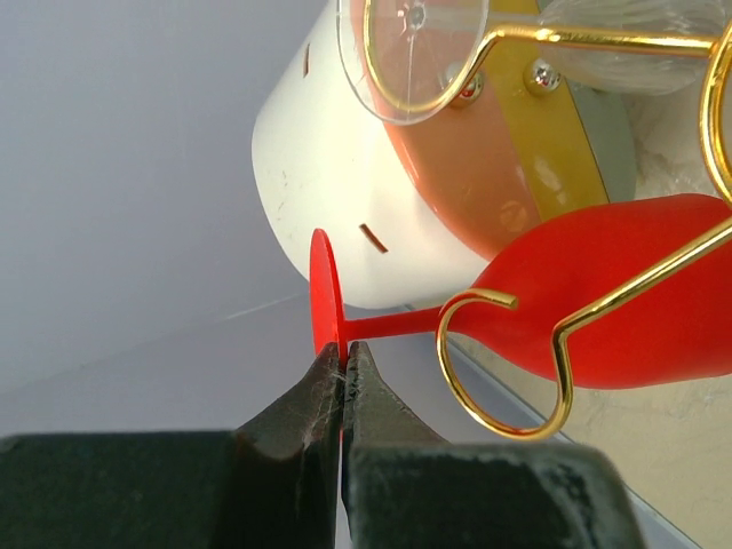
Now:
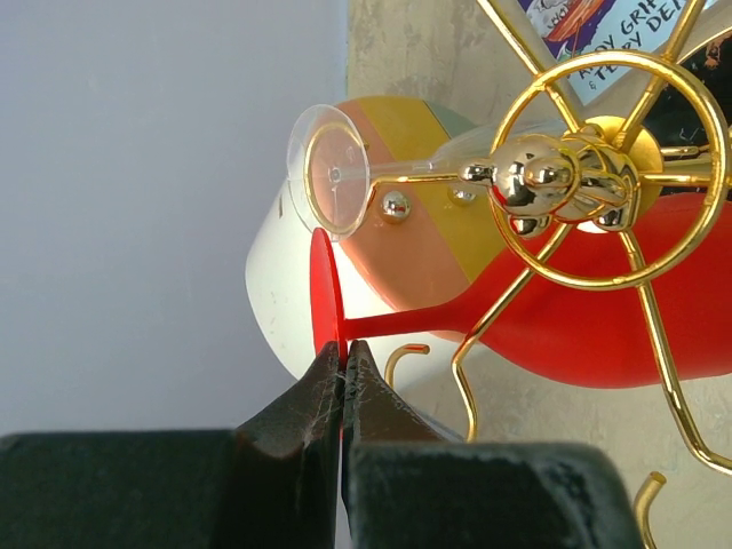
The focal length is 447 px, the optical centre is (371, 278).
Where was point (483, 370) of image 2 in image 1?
hidden
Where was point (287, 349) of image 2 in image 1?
[295, 240]
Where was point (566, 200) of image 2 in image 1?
moved
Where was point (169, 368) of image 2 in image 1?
[159, 236]
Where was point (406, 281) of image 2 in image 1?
[460, 189]
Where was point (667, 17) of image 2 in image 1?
out of view
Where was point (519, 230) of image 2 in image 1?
moved
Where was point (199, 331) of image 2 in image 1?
[194, 198]
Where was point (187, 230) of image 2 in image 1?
[184, 77]
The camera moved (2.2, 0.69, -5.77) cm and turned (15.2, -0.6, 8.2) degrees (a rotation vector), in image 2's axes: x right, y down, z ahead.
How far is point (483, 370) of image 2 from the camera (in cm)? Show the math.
Same point in image 1: hidden, so can't triangulate
Depth by eye ≈ 54.7 cm
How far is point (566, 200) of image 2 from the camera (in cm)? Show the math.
Same point in image 1: it moved, so can't triangulate
Depth by eye ≈ 10.8 cm
